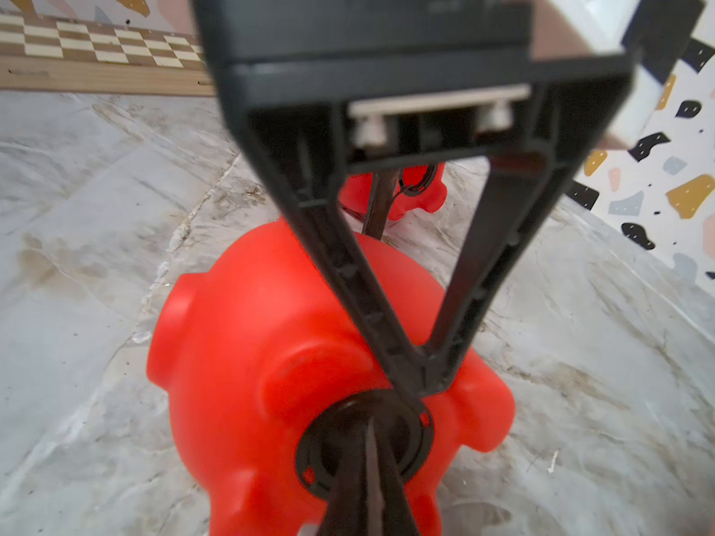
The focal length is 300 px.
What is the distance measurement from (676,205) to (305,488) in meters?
0.571

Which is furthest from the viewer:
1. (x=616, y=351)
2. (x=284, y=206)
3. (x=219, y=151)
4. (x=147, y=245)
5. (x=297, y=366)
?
(x=219, y=151)

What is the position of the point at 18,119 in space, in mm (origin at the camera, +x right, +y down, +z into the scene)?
(-288, -118, 265)

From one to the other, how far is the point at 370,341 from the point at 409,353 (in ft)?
0.037

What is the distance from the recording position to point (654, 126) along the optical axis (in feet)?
1.307

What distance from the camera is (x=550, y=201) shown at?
0.191 ft

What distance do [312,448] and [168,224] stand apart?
0.678ft

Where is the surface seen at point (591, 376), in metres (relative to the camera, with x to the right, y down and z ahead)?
(0.185, 0.080, 0.231)

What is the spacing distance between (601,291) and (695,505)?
0.181m

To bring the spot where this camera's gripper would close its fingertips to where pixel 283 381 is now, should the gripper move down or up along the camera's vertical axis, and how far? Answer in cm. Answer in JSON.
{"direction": "up", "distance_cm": 2.6}

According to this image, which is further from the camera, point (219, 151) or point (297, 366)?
point (219, 151)

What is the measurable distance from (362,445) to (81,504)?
0.124 m

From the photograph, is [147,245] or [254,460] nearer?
[254,460]

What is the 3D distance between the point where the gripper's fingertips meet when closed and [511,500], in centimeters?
12.0

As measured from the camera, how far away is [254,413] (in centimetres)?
7.7

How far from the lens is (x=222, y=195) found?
26.4cm

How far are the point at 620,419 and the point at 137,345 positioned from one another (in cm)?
31.7

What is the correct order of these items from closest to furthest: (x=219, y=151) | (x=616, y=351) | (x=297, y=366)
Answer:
(x=297, y=366) < (x=616, y=351) < (x=219, y=151)

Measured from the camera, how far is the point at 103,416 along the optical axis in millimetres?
143

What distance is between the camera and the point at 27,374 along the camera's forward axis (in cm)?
14.6

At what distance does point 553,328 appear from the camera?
256 mm

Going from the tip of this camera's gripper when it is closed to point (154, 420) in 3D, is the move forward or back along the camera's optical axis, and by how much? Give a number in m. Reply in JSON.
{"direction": "forward", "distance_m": 0.050}

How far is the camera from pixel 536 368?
22.3 cm

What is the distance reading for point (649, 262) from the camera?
388 millimetres

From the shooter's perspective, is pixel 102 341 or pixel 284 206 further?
pixel 102 341

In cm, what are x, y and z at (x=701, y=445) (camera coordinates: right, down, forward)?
(25.3, 12.1, 21.3)

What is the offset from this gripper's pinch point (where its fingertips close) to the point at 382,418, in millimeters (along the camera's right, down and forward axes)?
(4, -9, -7)
